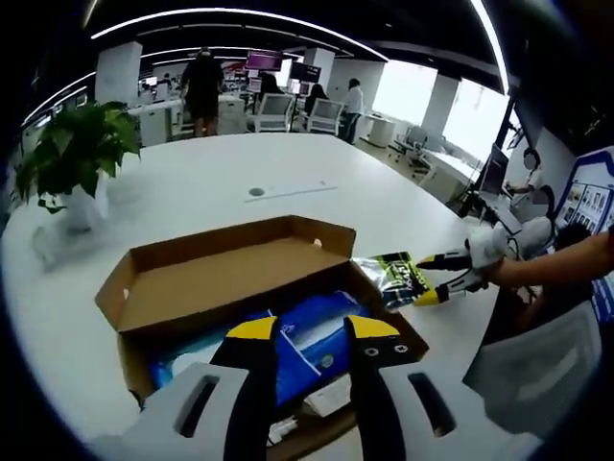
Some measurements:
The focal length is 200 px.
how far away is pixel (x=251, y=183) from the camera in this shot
It's roughly 53.2 cm from the lens.
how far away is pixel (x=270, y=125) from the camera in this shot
It's roughly 237.5 cm from the lens.
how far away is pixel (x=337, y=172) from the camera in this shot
It's roughly 70.6 cm from the lens.
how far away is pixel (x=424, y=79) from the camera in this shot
It's roughly 352.8 cm from the lens.
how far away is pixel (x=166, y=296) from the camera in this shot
It's roughly 18.0 cm from the lens.
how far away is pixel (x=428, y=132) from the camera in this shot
It's roughly 369.4 cm from the lens.
